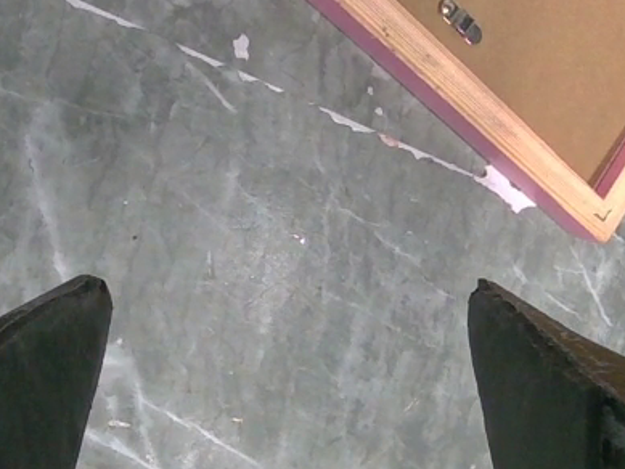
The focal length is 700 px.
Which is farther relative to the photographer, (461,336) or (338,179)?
(461,336)

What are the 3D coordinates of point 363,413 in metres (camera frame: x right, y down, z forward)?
(0.022, 0.076, 0.299)

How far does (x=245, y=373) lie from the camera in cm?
27.3

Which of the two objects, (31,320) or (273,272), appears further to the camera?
(273,272)

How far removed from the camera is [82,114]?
0.232 meters

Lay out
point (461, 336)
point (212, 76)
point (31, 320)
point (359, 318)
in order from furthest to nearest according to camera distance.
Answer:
1. point (461, 336)
2. point (359, 318)
3. point (212, 76)
4. point (31, 320)

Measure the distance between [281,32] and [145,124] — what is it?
0.060m

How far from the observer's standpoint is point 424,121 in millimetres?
282

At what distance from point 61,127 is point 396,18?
122 mm

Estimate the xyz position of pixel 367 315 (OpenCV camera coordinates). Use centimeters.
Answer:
(2.3, 3.3, 28.9)

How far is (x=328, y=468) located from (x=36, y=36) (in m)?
0.204

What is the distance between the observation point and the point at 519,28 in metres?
0.278

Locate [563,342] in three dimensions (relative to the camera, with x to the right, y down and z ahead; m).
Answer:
(0.039, 0.017, 0.107)

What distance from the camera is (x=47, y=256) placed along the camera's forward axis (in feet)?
0.774

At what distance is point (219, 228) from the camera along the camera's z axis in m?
0.258

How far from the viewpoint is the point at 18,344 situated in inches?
4.14

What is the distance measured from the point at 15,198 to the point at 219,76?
0.081m

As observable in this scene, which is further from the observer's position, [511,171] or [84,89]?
[511,171]

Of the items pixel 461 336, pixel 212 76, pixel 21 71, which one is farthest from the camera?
pixel 461 336

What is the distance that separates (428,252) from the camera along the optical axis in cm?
29.5

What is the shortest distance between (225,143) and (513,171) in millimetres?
121

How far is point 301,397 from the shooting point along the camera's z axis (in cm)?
28.5

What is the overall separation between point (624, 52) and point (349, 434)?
204 millimetres
